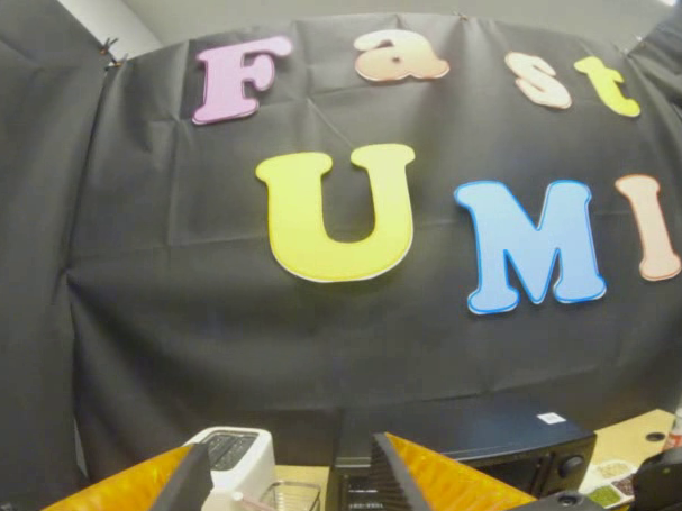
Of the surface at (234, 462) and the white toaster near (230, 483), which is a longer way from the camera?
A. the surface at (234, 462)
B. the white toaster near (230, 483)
A

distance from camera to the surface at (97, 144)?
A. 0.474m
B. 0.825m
B

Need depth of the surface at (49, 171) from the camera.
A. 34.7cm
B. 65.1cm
B

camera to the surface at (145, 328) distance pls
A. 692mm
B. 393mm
A

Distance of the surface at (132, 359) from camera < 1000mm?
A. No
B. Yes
B

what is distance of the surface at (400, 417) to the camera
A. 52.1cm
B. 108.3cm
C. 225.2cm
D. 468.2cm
A

